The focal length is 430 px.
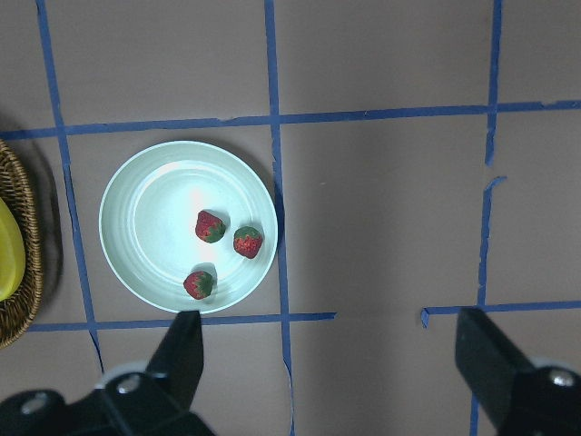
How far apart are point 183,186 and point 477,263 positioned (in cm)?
35.3

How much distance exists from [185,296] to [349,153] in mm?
250

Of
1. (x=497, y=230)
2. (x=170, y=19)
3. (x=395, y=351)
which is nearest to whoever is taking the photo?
(x=170, y=19)

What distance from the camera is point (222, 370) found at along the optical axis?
20.93 inches

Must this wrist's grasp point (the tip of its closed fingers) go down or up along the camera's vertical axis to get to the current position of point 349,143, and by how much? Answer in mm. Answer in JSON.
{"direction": "up", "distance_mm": 119}

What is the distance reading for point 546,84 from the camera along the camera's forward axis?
46.0 cm

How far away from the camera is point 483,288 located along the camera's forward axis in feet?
1.667

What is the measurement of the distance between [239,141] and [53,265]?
0.881 ft

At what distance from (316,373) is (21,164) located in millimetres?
412

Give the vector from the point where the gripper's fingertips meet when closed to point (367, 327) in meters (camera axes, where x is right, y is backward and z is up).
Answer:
(0.073, -0.360, -0.097)

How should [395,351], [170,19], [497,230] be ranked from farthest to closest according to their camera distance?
1. [395,351]
2. [497,230]
3. [170,19]

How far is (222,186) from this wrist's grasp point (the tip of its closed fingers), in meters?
0.339

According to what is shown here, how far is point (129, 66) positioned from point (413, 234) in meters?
0.366

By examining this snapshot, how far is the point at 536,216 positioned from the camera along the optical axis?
49.0 centimetres

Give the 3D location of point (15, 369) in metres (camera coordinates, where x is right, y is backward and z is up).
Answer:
(-0.355, -0.532, -0.193)

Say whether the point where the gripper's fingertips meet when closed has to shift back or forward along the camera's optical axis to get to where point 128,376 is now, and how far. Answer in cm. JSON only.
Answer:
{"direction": "back", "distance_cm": 5.9}

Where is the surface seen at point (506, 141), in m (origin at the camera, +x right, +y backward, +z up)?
(0.232, -0.472, 0.084)

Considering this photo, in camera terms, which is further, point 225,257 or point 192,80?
point 225,257

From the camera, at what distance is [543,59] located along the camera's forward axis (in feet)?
1.491

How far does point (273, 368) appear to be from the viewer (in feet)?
1.741

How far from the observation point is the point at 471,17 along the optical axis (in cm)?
44.5

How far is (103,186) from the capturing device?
48.3 cm

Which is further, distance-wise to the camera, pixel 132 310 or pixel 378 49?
pixel 132 310

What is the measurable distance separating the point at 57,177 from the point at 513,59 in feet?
1.705

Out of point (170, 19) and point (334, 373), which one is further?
point (334, 373)

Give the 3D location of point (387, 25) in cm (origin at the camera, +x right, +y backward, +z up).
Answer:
(9.4, -44.7, 20.1)

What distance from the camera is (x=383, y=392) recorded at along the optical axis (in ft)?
1.765
